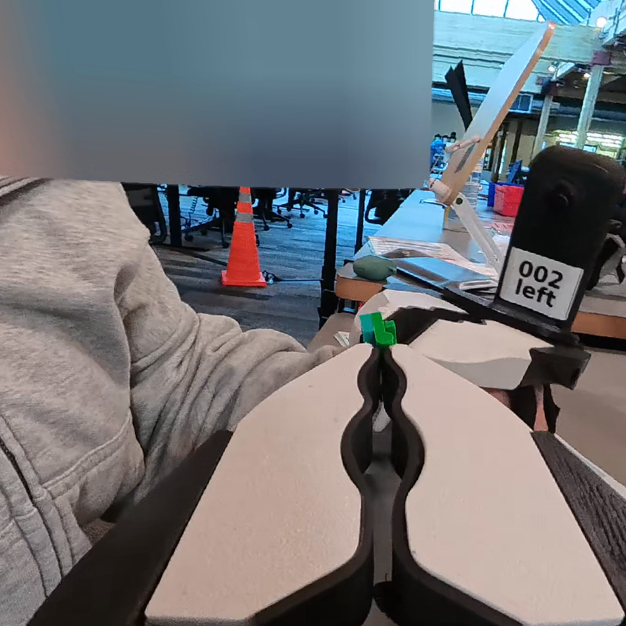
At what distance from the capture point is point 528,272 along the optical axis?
0.262m

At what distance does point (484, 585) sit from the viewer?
61mm

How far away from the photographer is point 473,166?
0.633 meters

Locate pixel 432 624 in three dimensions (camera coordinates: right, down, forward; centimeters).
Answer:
(1.7, 4.4, 6.5)

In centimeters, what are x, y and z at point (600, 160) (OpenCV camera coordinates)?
(13.4, -6.9, 22.9)

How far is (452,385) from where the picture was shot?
0.104 metres

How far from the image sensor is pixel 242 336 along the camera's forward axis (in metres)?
0.401

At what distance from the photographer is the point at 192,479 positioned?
8.6cm

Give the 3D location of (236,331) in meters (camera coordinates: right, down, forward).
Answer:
(-0.054, 0.017, 0.405)

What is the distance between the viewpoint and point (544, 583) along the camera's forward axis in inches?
2.37

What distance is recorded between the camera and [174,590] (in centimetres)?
6.7

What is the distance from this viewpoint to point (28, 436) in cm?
22.1
